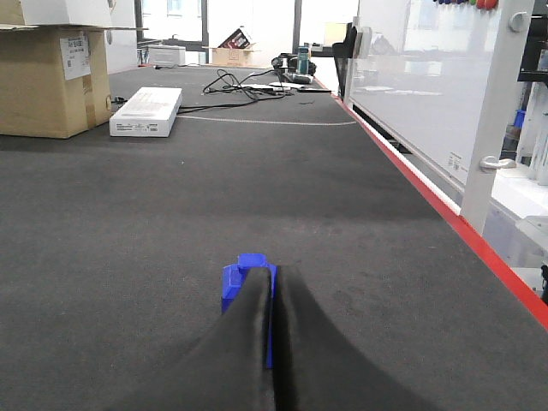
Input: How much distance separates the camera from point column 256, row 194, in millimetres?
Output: Roughly 725 mm
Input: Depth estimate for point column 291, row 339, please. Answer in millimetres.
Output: Roughly 86 mm
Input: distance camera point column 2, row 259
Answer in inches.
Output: Roughly 19.2 in
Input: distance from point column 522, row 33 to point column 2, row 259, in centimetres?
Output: Roughly 71.5 cm
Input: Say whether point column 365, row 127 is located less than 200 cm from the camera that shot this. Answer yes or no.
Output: Yes
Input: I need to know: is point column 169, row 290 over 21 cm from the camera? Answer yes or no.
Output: Yes
